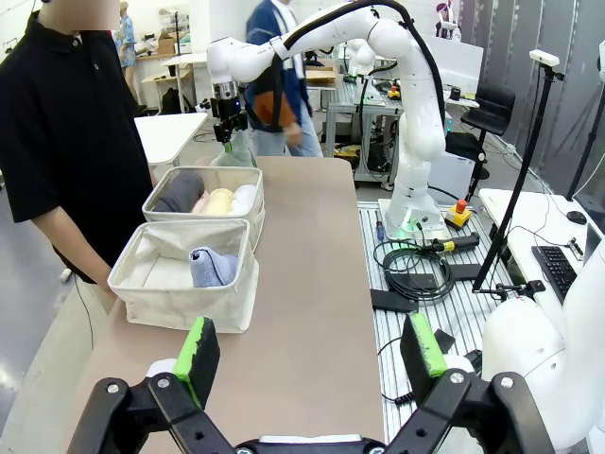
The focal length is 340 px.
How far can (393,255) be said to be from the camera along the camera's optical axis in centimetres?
106.1

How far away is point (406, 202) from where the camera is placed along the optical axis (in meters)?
1.102

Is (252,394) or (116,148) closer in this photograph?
(252,394)

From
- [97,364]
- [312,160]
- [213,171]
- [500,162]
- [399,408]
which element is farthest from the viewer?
[500,162]

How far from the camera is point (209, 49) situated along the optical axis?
85.1 centimetres

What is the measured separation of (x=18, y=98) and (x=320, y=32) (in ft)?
2.376

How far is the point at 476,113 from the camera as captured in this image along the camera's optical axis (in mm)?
2385

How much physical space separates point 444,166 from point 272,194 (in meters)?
1.712

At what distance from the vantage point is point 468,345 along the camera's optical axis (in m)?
0.800

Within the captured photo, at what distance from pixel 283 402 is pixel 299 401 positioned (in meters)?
0.029

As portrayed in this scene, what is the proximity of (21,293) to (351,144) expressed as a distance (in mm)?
3013

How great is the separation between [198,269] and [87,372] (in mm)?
350

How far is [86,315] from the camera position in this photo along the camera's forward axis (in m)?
1.703

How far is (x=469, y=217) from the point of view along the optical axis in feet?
3.832

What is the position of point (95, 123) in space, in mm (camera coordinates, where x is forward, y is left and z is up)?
(643, 460, 241)

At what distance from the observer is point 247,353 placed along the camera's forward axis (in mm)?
641

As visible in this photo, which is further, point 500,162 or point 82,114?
point 500,162

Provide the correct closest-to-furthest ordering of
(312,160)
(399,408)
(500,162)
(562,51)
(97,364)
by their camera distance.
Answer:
1. (97,364)
2. (399,408)
3. (312,160)
4. (562,51)
5. (500,162)

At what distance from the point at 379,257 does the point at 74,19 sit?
1.055 m

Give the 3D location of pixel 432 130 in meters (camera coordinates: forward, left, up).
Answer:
(0.916, -0.380, 0.294)

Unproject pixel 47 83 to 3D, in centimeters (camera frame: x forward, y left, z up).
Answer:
(50.0, 50.3, 29.3)

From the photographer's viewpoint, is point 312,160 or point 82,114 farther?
point 312,160

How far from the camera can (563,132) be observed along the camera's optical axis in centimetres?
251.6
